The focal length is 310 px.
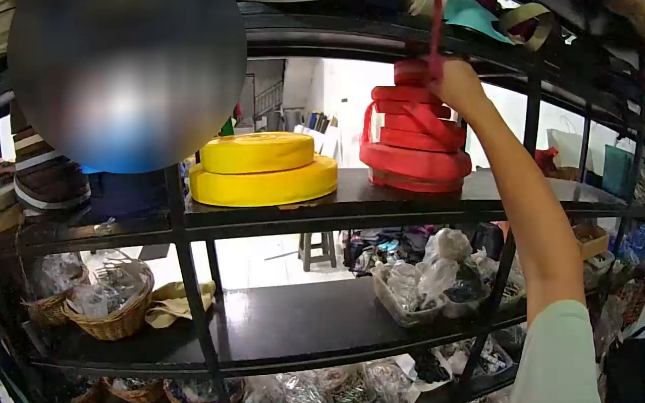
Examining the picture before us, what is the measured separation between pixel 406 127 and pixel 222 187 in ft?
0.993

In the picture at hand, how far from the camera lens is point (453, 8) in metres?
0.386

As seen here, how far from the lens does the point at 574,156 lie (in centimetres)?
116.5

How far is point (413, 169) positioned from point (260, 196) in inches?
9.19

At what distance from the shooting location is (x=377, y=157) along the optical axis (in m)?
0.497

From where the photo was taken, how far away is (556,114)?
50.70 inches

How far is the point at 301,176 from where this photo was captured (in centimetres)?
41.7

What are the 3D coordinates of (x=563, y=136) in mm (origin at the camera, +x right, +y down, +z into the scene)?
(1188, -384, 1190)

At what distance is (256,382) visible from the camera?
59.3 cm

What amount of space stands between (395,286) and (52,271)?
0.790m

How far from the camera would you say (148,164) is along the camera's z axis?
0.368m

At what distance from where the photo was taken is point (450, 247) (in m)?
0.596

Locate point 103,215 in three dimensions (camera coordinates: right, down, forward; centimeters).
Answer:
(-30.8, 0.7, 36.1)

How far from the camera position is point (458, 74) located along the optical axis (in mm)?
391

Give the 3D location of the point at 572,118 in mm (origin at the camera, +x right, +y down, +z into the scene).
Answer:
(1394, -541, 1299)
